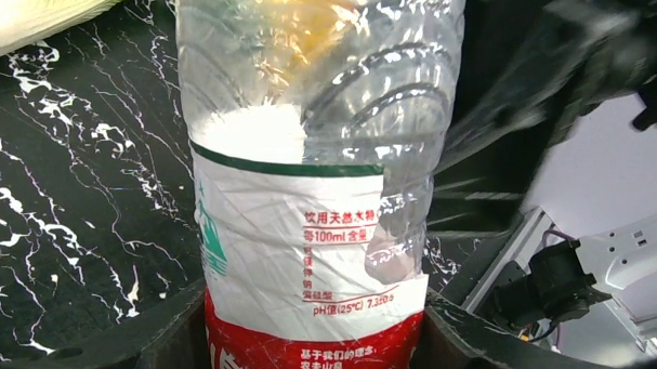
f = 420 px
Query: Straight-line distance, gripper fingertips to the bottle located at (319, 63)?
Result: 0.09 meters
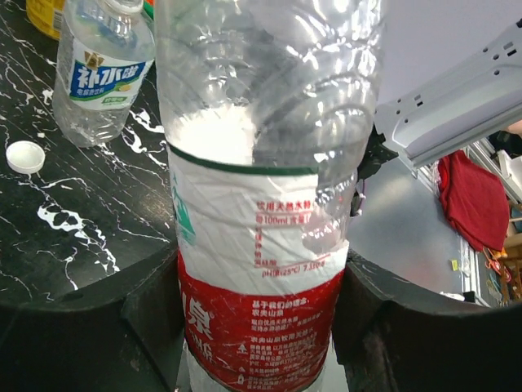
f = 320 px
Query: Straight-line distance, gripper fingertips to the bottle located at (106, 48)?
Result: 0.21 meters
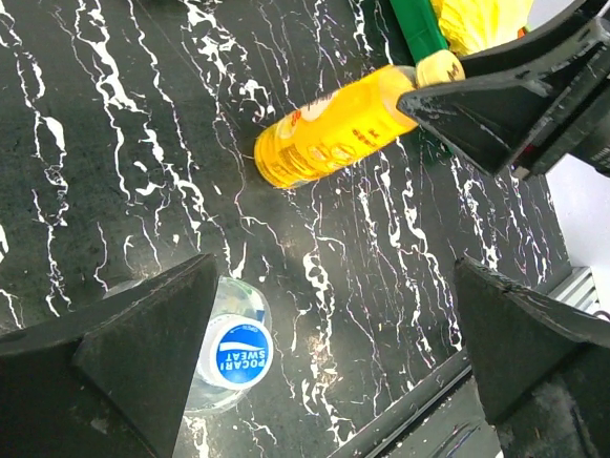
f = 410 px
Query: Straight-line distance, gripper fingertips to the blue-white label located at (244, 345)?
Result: 0.06 meters
